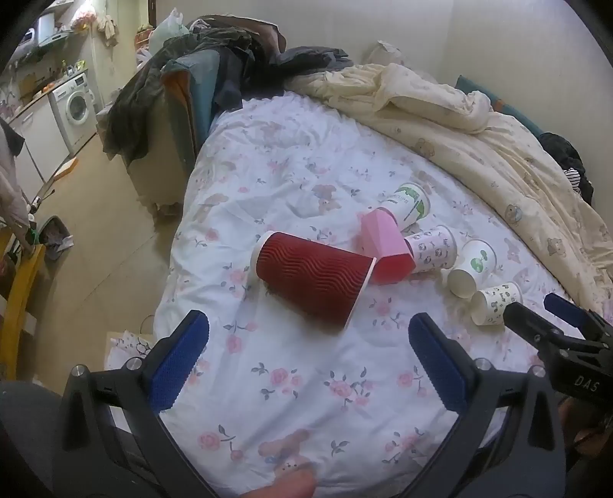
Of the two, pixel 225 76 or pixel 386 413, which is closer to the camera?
pixel 386 413

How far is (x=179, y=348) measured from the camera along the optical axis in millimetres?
77

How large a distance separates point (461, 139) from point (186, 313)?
73.5cm

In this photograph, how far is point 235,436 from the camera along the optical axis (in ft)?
0.53

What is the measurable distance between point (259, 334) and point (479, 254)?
330mm

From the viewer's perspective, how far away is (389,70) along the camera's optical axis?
0.54 meters

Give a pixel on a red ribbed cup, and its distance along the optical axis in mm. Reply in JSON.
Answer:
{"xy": [312, 282], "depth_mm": 235}

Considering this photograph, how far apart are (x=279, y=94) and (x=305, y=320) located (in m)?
0.82

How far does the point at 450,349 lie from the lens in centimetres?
6.9

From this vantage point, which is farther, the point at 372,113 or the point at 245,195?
the point at 372,113

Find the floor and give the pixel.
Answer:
[96, 238]

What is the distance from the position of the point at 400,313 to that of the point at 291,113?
23.89 inches

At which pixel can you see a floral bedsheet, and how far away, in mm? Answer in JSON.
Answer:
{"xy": [307, 383], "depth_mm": 214}

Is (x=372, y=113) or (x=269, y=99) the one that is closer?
(x=372, y=113)

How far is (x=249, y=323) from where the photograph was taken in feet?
0.84

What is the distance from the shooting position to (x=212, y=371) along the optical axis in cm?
19.4

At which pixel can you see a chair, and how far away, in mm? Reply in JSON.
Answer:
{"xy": [184, 107], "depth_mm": 387}

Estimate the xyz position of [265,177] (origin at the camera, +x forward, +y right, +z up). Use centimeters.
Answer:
(42.3, -7.9, 12.8)

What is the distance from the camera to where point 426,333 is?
0.277ft

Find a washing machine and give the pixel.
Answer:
[75, 105]

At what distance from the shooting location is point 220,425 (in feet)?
0.54

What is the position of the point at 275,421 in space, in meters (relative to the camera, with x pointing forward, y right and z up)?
(0.180, -0.032, -0.171)
